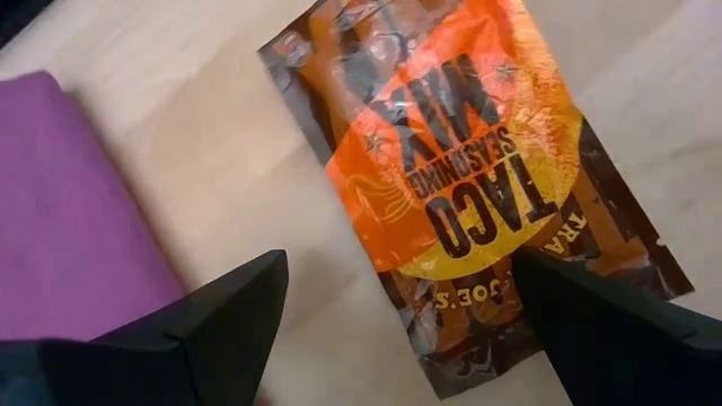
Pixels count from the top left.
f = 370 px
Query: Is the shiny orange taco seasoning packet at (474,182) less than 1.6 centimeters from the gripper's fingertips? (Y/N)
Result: N
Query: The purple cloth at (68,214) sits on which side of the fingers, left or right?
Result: left
